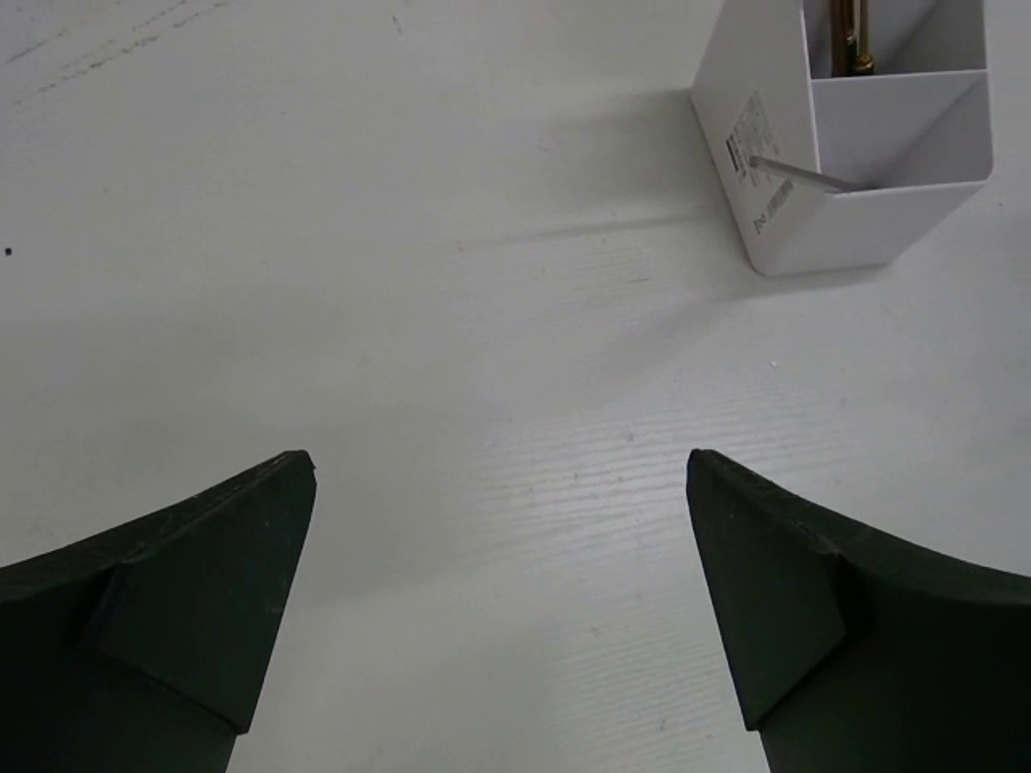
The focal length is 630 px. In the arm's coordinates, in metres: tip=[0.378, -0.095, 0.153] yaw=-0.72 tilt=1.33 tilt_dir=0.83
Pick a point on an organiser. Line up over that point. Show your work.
Organiser: at (840, 211)
Where the gripper would land: (478, 566)
Offset right in the picture ≈ 0.164 m
Offset up in the picture ≈ 0.152 m
Picture right, in the arm's axes = (cos(yaw), sin(yaw)) = (cos(-0.72), sin(-0.72)) = (0.752, -0.659)
Picture up, in the arm's axes = (-sin(yaw), cos(yaw)) = (0.659, 0.752)
Move = offset right · picture right + offset up · picture up = 0.164 · (0.752, -0.659) + 0.152 · (0.659, 0.752) = (0.223, 0.006) m
Goal = tip + move = (0.378, -0.095) + (0.223, 0.006) = (0.601, -0.089) m
Length of the move = √(0.223² + 0.006²) = 0.223 m
Lined up already (within 0.02 m)? 0.223 ≥ 0.02, so no
